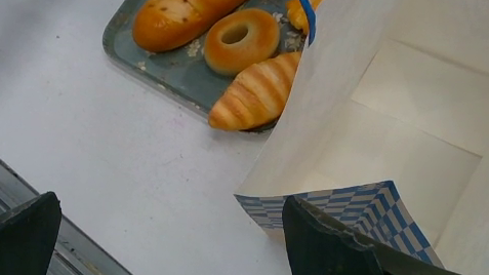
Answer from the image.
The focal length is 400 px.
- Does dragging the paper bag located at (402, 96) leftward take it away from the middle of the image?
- no
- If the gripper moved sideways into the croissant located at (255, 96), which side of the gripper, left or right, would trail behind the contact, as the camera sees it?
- left
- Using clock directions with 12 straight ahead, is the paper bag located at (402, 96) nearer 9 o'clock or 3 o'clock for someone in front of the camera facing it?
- 9 o'clock
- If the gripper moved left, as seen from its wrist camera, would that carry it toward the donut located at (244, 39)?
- no
